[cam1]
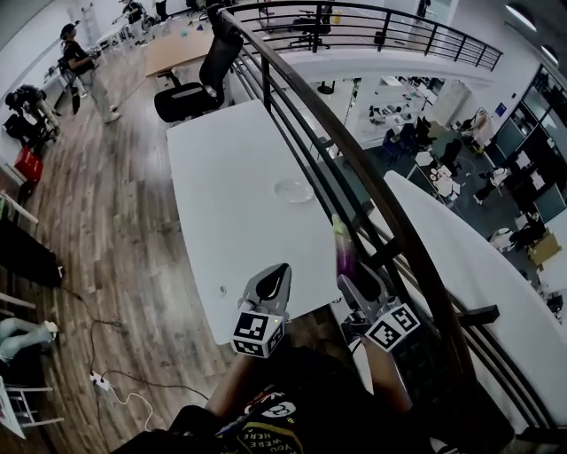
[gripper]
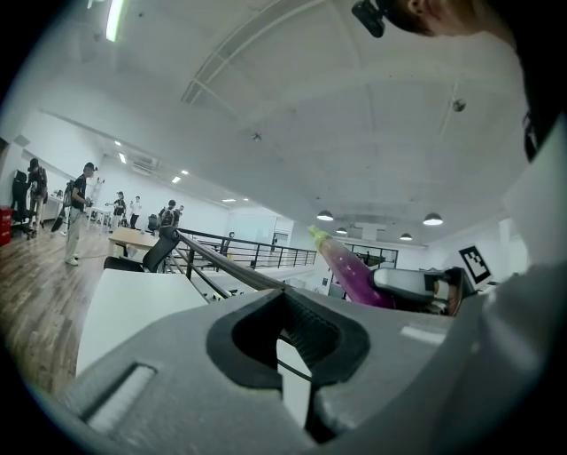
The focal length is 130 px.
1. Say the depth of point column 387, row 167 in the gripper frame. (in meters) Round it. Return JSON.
{"answer_m": 3.0}
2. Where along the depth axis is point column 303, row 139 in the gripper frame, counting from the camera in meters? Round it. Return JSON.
{"answer_m": 2.9}
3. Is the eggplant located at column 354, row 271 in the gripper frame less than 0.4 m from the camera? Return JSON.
{"answer": true}
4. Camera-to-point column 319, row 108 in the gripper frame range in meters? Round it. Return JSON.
{"answer_m": 2.0}
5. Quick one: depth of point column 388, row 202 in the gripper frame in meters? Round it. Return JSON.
{"answer_m": 4.5}
